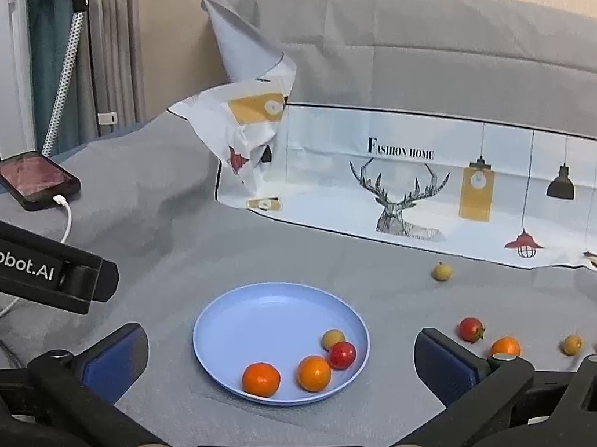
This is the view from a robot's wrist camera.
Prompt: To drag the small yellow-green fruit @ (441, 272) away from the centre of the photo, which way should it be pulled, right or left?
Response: Right.

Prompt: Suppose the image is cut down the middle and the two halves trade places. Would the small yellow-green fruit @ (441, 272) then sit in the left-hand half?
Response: Yes.

